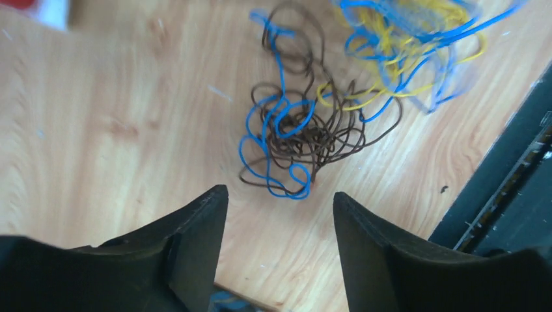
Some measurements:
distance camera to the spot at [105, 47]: 225 mm
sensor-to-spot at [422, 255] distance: 66 mm
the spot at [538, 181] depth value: 220 mm
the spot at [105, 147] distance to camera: 250 mm
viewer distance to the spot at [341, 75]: 212 mm
